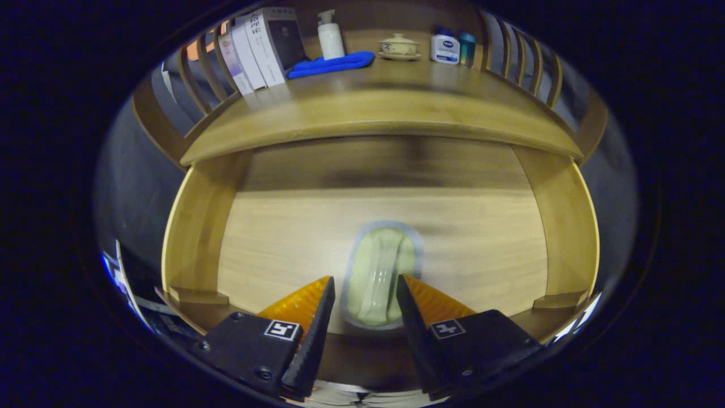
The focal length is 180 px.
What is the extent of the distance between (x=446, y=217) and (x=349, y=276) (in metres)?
0.136

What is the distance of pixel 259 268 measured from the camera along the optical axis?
0.613 ft

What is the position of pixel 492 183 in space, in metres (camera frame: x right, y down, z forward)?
(0.185, -0.039, 0.221)

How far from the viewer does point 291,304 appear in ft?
0.298

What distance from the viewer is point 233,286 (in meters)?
0.173

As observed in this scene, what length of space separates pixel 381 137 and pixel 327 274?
24.4 cm

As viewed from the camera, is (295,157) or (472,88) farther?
(295,157)

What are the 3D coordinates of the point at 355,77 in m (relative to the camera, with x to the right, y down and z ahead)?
(-0.015, -0.188, 0.173)

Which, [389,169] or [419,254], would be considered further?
[389,169]

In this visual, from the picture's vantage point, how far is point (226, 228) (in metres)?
0.218

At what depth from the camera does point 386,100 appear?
13.0cm

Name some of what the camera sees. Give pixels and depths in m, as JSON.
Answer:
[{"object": "soft pale-green sealed pouch", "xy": [380, 266], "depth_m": 0.169}]

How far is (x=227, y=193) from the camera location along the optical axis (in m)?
0.226

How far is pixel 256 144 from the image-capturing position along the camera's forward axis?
0.127m

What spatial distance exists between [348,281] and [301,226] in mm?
94

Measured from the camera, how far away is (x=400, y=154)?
257 millimetres

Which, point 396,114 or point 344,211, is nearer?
point 396,114

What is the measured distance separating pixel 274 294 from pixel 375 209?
17.3 centimetres
